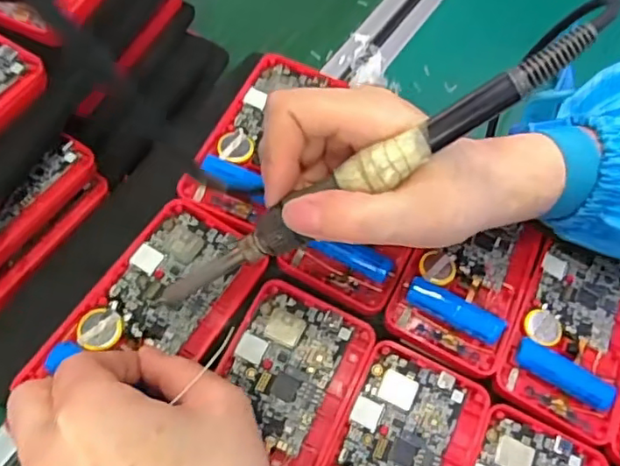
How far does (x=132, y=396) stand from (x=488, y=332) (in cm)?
17.5

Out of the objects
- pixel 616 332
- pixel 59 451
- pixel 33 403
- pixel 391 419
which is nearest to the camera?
pixel 59 451

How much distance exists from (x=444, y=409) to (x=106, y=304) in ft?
0.557

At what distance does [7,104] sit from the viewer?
0.943 feet

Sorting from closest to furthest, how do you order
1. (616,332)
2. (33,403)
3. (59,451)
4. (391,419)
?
(59,451) < (33,403) < (391,419) < (616,332)

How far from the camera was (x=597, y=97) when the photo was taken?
32.8 centimetres

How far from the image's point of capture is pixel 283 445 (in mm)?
265

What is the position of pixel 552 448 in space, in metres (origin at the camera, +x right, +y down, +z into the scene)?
(0.116, 0.103, 0.276)

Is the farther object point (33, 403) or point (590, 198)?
point (590, 198)

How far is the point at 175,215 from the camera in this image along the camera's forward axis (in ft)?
1.002

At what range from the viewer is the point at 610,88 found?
0.325 meters

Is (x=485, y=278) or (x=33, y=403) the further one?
(x=485, y=278)

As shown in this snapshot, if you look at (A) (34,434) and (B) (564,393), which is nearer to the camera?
(A) (34,434)

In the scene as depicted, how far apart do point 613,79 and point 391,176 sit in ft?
0.608

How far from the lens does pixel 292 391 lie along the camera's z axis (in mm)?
275

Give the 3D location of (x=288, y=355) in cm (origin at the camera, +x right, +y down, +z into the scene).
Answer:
(-1.0, 5.9, 28.2)

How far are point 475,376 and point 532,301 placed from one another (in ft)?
0.190

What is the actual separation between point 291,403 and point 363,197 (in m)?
0.109

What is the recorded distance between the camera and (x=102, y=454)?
0.628ft

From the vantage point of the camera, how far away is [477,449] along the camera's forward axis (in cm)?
27.3

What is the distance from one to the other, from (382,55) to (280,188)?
0.267 metres

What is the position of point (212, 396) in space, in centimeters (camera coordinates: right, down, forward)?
(-3.8, 6.3, 22.9)

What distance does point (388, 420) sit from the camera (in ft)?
0.900
